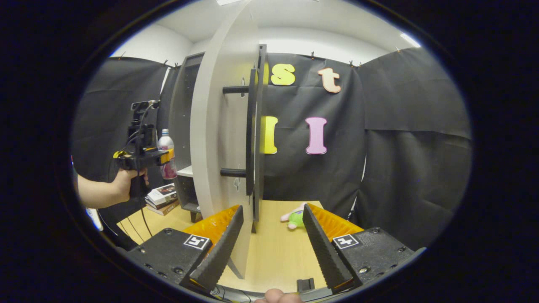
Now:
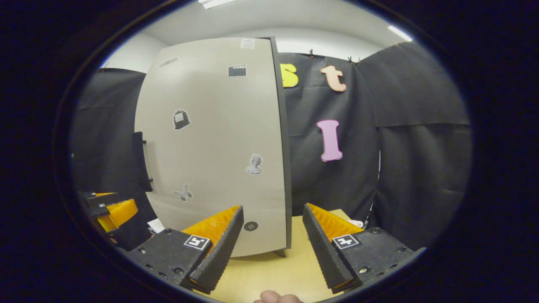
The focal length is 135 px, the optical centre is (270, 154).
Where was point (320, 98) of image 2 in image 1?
[313, 97]
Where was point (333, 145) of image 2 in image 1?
[318, 140]
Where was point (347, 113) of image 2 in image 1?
[337, 113]
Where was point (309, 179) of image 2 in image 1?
[293, 169]
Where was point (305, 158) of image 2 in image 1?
[291, 149]
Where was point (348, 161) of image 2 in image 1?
[333, 157]
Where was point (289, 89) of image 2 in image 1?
[285, 87]
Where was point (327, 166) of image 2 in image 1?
[311, 159]
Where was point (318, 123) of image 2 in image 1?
[307, 120]
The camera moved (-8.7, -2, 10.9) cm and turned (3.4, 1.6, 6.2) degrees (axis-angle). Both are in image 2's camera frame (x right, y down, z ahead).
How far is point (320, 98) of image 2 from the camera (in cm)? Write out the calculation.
In image 1: (313, 97)
Lens distortion: too large to triangulate
Estimated depth: about 70.7 cm
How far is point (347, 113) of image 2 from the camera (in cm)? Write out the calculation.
In image 1: (337, 113)
Lens distortion: too large to triangulate
Estimated depth: about 69.6 cm
